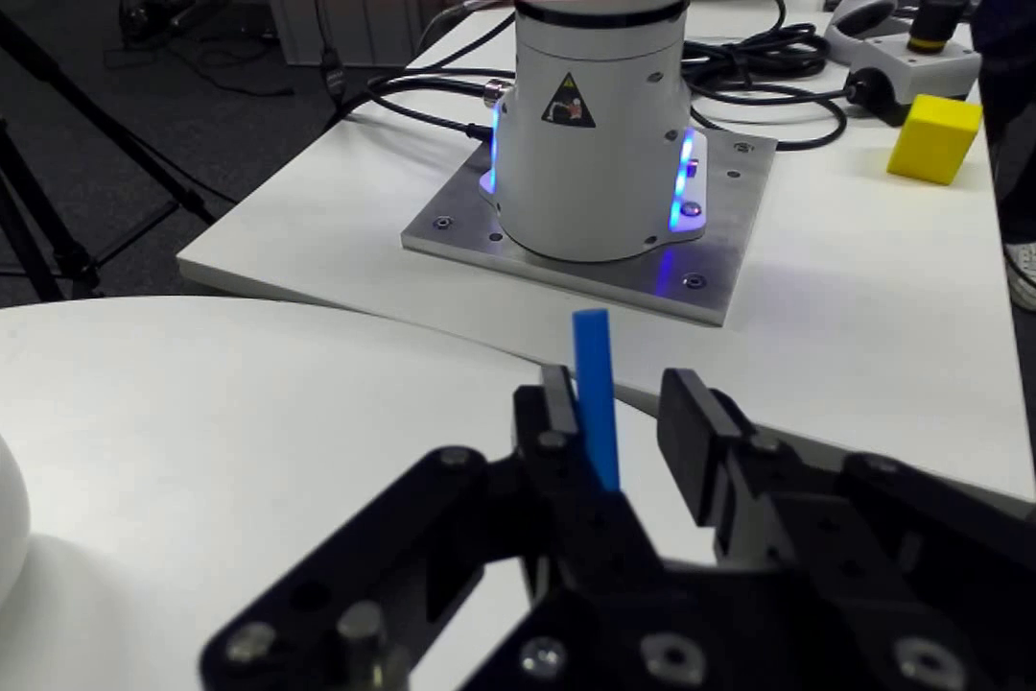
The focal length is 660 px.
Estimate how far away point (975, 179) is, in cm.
55.5
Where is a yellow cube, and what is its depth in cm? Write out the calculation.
Pixel: (941, 126)
Endpoints: (920, 178), (952, 99)
Apparent size = sqrt((952 - 920)**2 + (178 - 99)**2) = 85 px
Actual size ~ 6.7 cm
Distance from the camera = focal length * actual size / apparent size = 660 * 6.7 / 85 = 52.0 cm
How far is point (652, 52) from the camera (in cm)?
39.7
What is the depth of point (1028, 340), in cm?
138.2
